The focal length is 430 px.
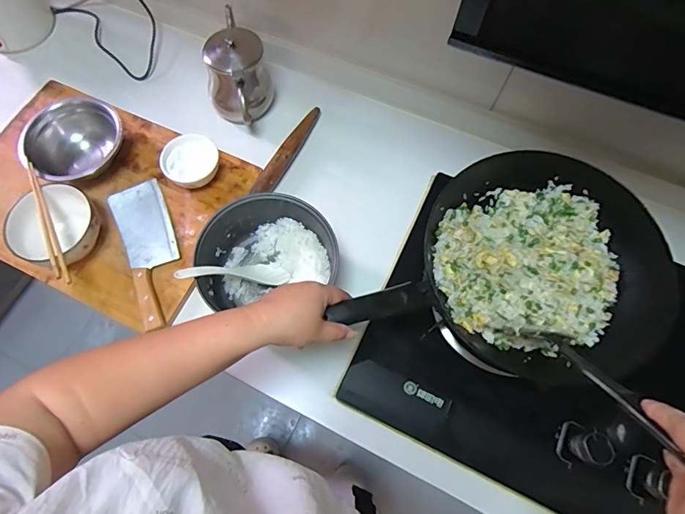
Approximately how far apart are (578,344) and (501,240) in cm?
16.8

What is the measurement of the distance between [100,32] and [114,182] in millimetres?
413

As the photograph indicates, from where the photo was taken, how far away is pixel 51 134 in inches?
28.48

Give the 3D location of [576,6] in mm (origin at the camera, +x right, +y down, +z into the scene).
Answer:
(434, -468, 859)

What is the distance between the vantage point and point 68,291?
0.667 m

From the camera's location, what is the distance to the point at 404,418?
2.972 ft

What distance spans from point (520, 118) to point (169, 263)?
66.1cm

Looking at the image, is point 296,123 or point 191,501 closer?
point 191,501

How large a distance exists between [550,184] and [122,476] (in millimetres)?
631

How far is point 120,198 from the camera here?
0.728 metres

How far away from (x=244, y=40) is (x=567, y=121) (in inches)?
22.81

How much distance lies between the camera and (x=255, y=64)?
28.59 inches

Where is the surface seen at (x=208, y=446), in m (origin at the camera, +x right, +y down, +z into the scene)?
(-0.119, 0.167, 0.369)

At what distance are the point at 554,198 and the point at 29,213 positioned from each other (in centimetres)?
79.8

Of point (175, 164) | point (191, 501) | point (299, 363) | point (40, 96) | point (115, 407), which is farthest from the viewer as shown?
point (40, 96)

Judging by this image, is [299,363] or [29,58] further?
[29,58]

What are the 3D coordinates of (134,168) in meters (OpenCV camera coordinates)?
(-0.385, -0.163, 0.761)

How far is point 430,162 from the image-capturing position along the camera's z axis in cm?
89.2

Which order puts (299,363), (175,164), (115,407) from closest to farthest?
1. (115,407)
2. (299,363)
3. (175,164)

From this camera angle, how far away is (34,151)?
2.372ft

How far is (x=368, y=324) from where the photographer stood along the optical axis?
68.8cm

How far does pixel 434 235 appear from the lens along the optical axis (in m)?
0.620

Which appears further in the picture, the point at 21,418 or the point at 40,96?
the point at 40,96
